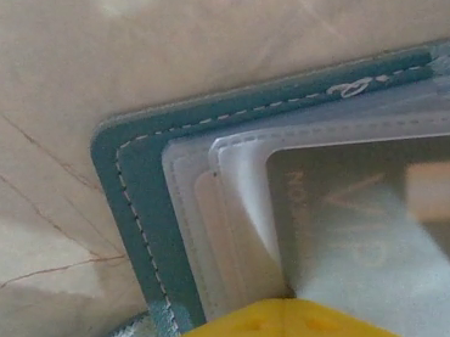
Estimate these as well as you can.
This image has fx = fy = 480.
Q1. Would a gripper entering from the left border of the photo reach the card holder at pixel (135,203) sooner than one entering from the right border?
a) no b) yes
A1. b) yes

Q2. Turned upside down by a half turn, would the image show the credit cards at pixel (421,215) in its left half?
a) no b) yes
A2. b) yes

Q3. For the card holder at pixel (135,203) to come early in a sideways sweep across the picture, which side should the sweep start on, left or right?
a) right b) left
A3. b) left

